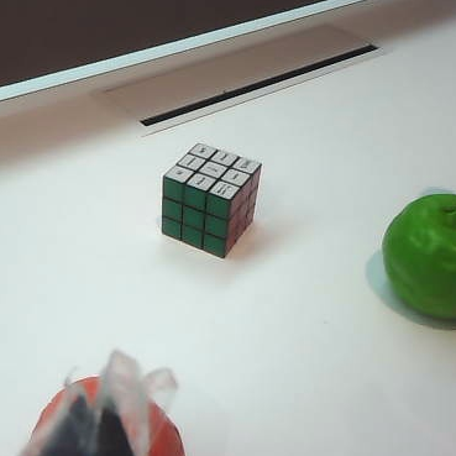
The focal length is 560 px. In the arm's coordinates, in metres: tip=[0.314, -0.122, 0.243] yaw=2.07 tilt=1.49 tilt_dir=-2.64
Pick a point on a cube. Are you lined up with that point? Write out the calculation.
Cube: at (208, 206)
Where the gripper would land, going straight down: below the image
Error right in the image ~ 0.043 m
Error up in the image ~ 0.282 m
Image right, in the arm's axes = (cos(yaw), sin(yaw)) = (cos(2.07), sin(2.07)) = (-0.479, 0.878)
Image up, in the arm's axes = (-sin(yaw), cos(yaw)) = (-0.878, -0.479)
Move = error right * image right + error up * image up = 0.043 * (-0.479, 0.878) + 0.282 * (-0.878, -0.479) = (-0.268, -0.097) m
New position = tip + move = (0.314, -0.122) + (-0.268, -0.097) = (0.046, -0.219) m
Length of the move = sqrt((-0.268)**2 + (-0.097)**2) = 0.285 m
Lined up (within 0.02 m)? 0.285 >= 0.02, so no
